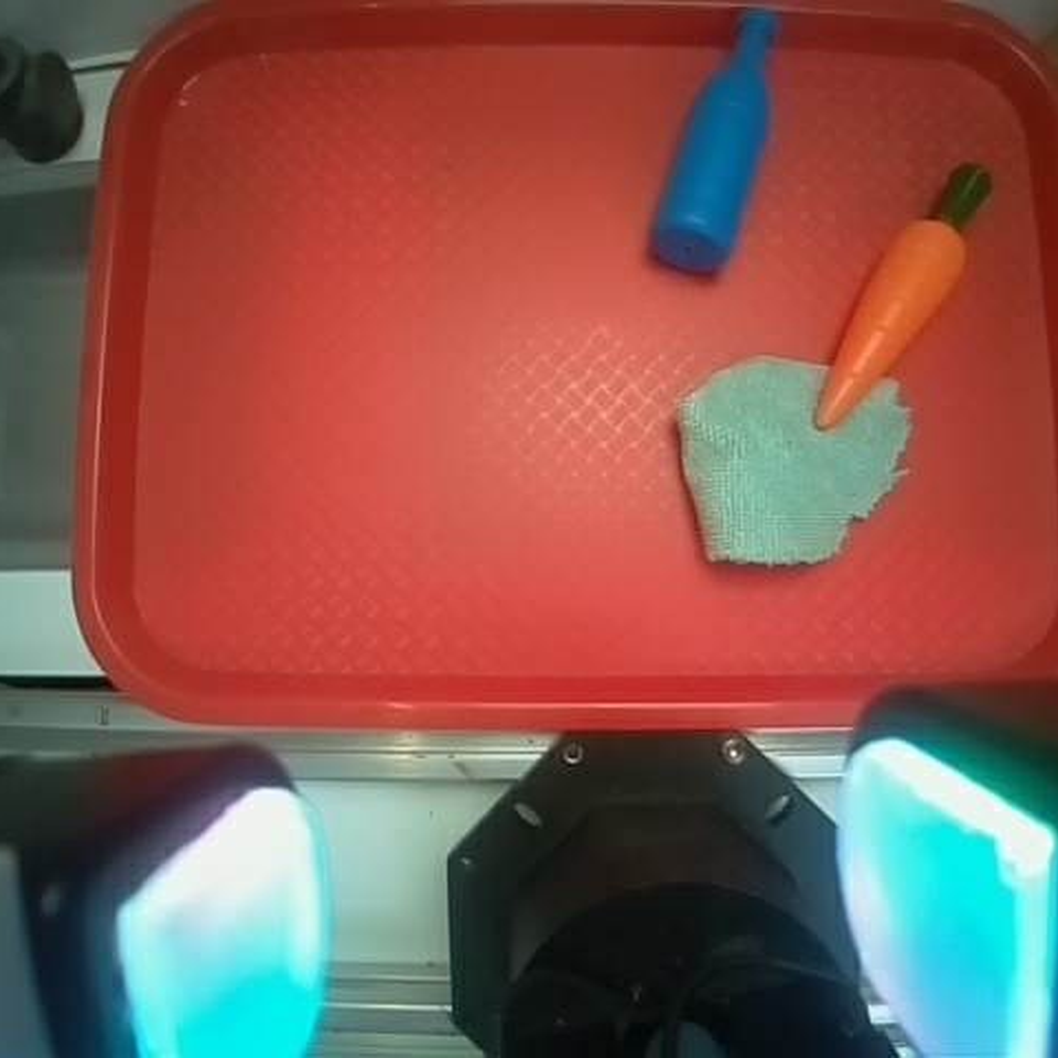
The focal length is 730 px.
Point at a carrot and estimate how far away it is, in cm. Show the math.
Position in the image: (915, 276)
Endpoints: (873, 278), (929, 318)
Size in pixels = sqrt((929 - 873)^2 + (318 - 278)^2) = 69 px
Real size: about 2.8 cm
Depth = focal length * real size / size in pixels = 730 * 2.8 / 69 = 29.6 cm
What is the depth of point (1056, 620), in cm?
29.2
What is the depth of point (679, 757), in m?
0.271
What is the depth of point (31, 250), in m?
0.316
